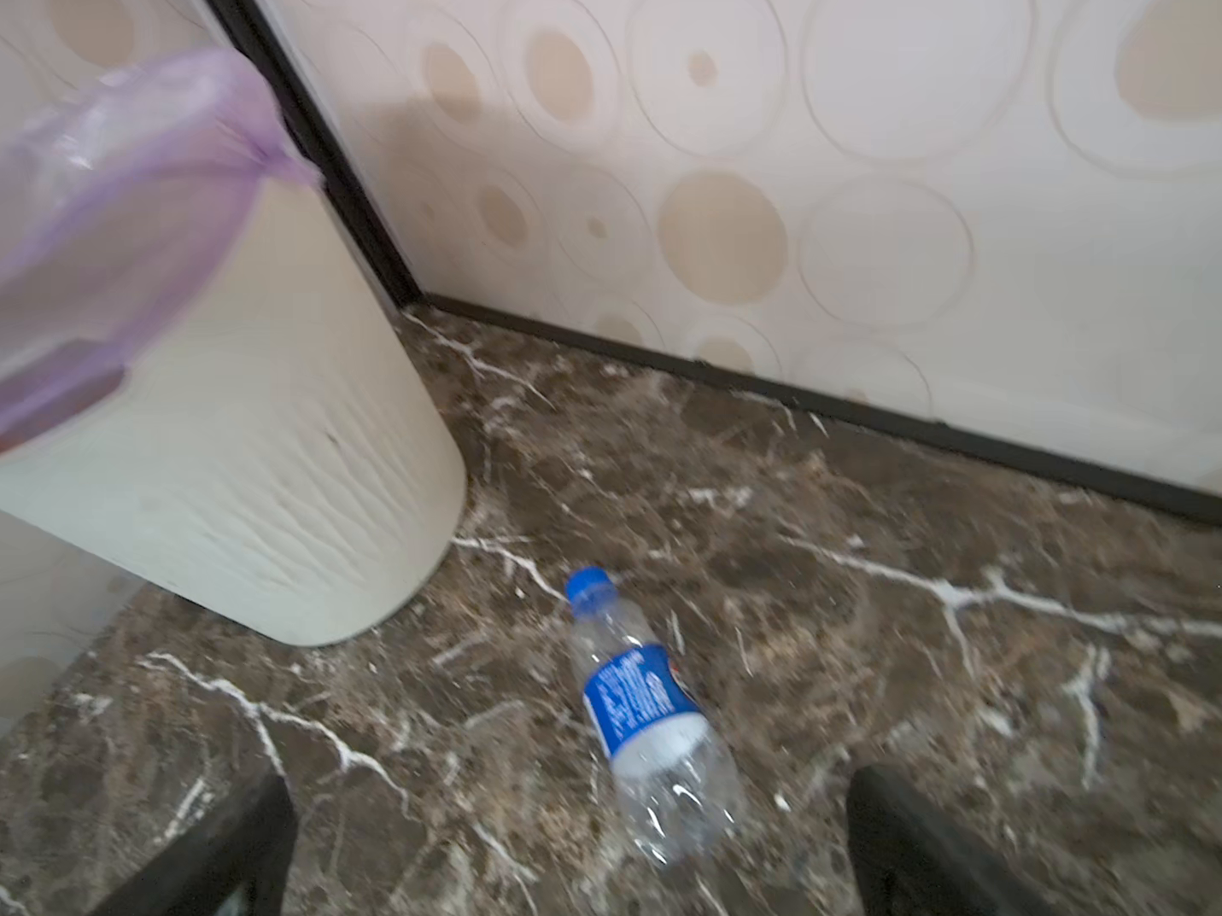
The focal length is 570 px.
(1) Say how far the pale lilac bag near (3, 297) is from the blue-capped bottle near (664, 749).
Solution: Close to 32.6 centimeters.
